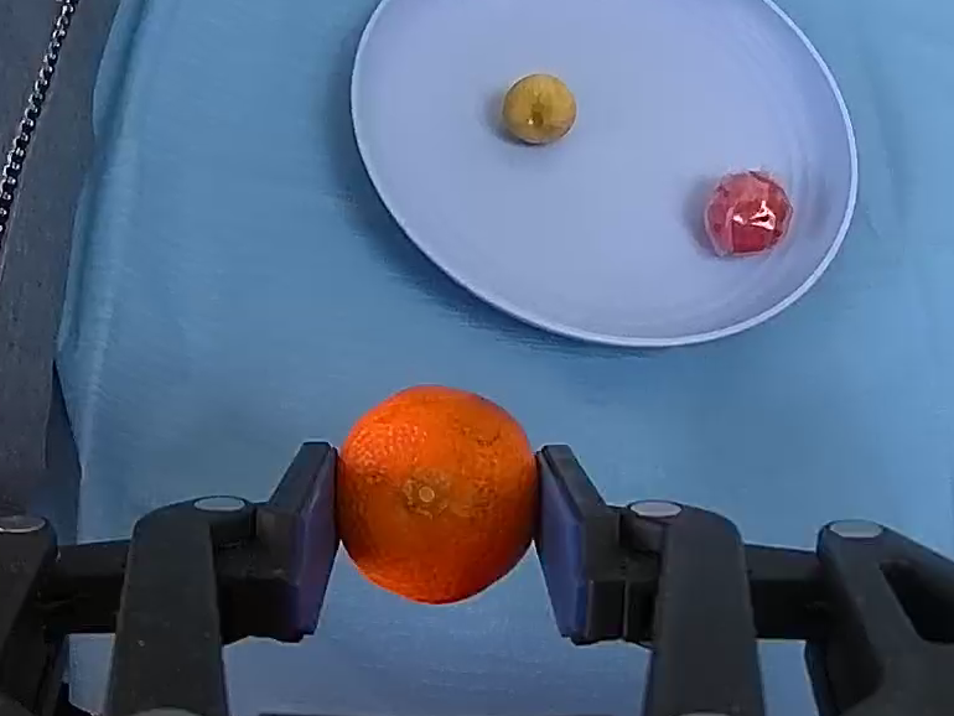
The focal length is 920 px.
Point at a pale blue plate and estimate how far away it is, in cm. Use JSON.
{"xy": [690, 77], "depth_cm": 37.6}
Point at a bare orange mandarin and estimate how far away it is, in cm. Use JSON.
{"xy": [436, 480], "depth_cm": 13.1}
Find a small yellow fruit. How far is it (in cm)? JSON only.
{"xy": [539, 105], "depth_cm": 34.2}
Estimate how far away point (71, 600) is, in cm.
9.1
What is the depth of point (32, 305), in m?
0.278
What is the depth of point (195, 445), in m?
0.289
